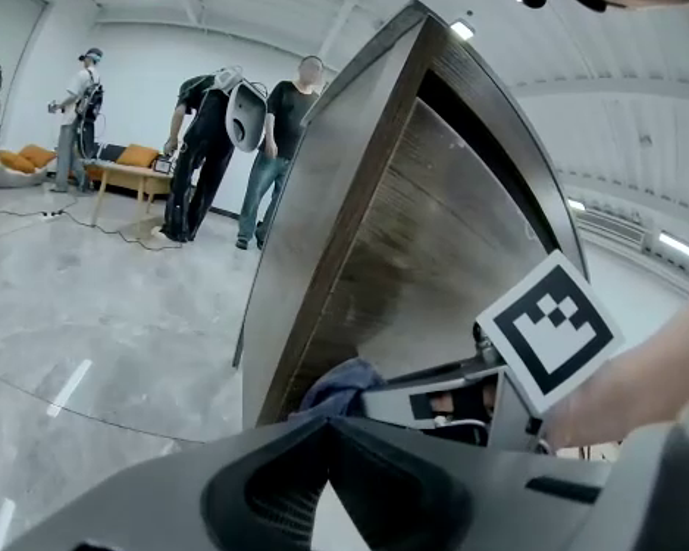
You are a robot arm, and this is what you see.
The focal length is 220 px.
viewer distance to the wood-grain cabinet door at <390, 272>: 19.4 cm
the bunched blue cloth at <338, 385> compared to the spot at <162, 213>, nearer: the bunched blue cloth at <338, 385>
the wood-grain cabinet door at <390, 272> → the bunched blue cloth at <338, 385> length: 11.2 cm
